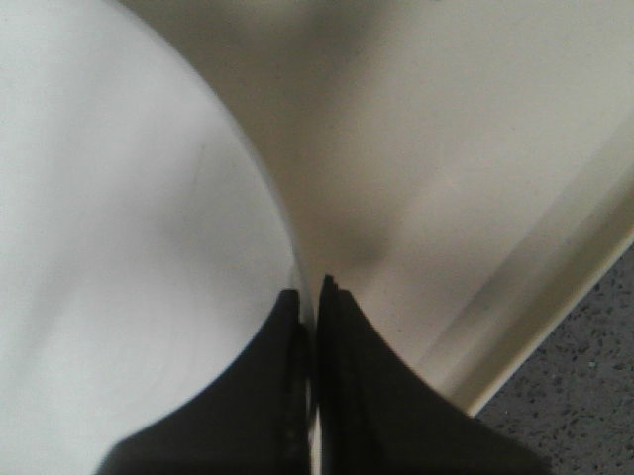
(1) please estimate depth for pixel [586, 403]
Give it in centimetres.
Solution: 15.2 centimeters
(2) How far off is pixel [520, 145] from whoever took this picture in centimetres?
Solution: 13.9 centimeters
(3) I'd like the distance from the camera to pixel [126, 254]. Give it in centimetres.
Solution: 15.4 centimeters
